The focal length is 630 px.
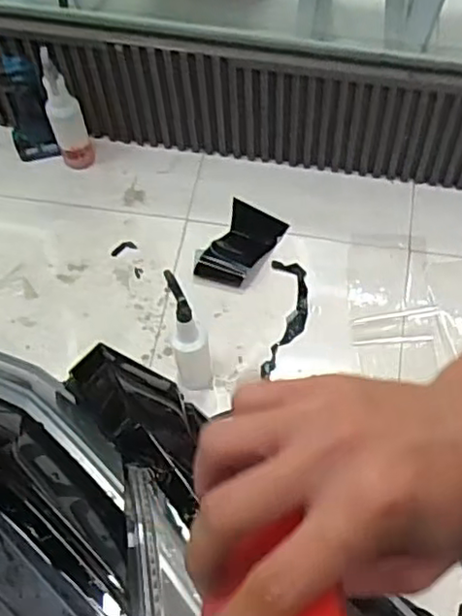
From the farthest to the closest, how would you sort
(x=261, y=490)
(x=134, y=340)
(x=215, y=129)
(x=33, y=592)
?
1. (x=215, y=129)
2. (x=134, y=340)
3. (x=33, y=592)
4. (x=261, y=490)

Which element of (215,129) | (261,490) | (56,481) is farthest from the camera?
(215,129)

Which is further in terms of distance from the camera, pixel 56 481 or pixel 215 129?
pixel 215 129

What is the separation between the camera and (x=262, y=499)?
21.1 cm

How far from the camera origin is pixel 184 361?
4.974 feet

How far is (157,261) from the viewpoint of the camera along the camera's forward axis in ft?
5.684

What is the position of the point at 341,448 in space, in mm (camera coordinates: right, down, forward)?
(38, 49, 208)

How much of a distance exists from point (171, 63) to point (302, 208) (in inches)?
18.58

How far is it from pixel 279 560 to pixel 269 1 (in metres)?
2.295

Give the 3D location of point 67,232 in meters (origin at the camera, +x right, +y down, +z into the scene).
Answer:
(-0.417, -0.170, 1.797)

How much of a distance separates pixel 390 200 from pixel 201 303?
61.9 centimetres

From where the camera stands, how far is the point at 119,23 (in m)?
1.727

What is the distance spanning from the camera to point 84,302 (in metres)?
1.694

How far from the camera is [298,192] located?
1.870 meters

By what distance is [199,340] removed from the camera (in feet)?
4.406

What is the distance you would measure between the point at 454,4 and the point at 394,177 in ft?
1.552

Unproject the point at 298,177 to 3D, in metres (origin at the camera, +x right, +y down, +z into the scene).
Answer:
(0.199, -0.339, 1.892)

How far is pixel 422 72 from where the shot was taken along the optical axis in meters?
1.596

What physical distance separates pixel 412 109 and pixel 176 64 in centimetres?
58.6

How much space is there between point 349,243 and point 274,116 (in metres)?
0.372

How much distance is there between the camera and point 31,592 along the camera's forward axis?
25.8 cm

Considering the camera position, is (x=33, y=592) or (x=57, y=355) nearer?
(x=33, y=592)
